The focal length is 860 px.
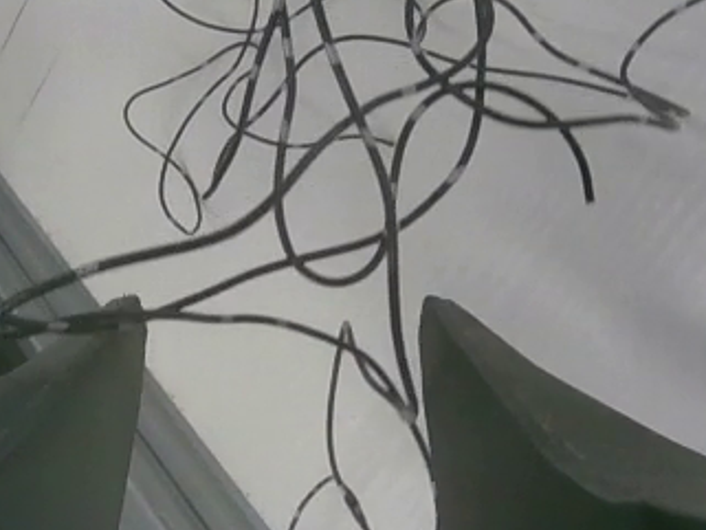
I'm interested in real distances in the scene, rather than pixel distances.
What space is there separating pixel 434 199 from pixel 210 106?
0.354 ft

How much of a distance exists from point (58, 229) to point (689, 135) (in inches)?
10.40

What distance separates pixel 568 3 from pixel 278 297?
13.7cm

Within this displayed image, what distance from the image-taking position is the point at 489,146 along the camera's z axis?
0.269 metres

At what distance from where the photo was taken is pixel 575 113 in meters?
0.255

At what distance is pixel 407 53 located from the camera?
0.287 meters

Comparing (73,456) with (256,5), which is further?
(256,5)

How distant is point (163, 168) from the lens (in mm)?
345

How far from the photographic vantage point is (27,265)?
1.267 ft

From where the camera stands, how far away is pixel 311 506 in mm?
293

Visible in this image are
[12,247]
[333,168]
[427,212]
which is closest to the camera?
[427,212]

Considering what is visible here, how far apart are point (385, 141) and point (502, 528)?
0.206m

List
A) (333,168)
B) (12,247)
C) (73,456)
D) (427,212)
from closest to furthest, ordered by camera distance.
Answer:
(73,456) → (427,212) → (333,168) → (12,247)

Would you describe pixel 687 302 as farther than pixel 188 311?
No

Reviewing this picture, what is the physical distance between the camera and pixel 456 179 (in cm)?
27.4

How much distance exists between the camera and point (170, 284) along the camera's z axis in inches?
13.26

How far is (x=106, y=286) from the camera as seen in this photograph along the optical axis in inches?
14.04

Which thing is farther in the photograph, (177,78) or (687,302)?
(177,78)

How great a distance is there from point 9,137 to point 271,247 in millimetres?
174

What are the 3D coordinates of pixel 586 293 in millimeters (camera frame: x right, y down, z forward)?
(66, 8, 250)

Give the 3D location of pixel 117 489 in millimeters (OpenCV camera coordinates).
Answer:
(-34, 33, 124)

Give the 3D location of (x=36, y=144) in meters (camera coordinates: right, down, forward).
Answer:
(-0.149, -0.057, 0.392)

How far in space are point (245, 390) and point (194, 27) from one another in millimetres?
147
